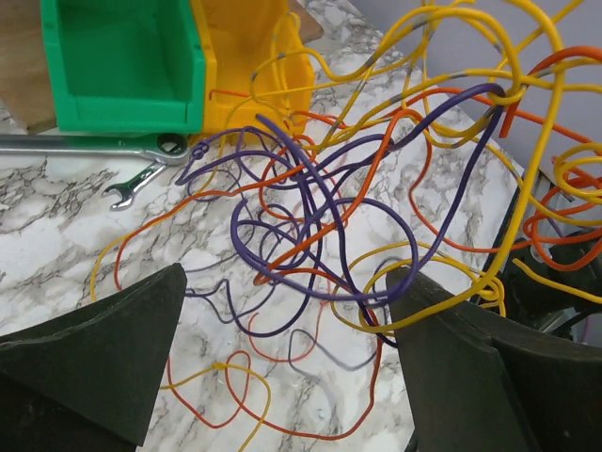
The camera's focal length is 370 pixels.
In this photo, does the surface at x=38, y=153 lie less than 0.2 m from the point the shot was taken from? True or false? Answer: false
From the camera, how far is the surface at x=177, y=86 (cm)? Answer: 37.4
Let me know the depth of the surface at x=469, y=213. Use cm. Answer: 54.4
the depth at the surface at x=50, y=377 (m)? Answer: 0.068
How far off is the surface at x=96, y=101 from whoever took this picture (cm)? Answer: 30.5
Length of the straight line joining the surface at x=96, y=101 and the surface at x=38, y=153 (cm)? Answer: 7.4
